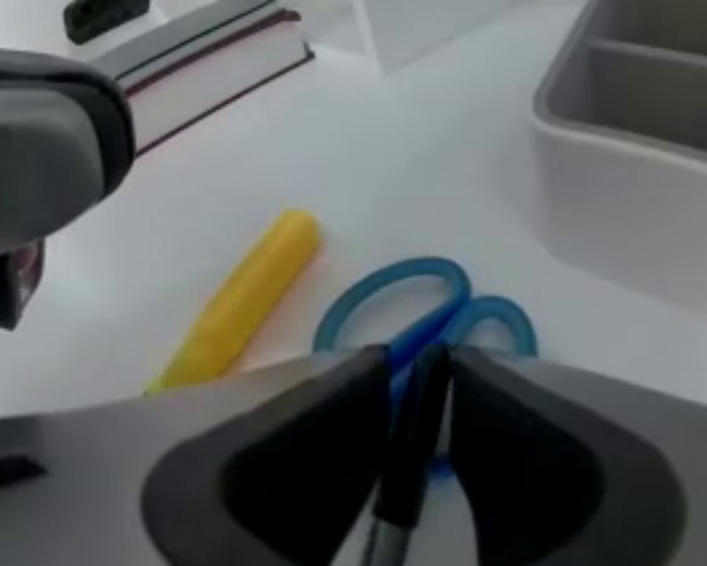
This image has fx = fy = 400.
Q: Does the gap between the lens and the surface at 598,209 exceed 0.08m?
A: yes
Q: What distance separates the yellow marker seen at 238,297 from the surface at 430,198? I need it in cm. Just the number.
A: 9.6
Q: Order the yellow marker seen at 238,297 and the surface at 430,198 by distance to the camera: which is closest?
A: yellow marker seen at 238,297
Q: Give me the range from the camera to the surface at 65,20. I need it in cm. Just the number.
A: 56.5
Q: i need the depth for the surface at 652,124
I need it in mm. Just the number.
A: 115
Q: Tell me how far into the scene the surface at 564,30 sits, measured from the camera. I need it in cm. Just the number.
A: 24.8
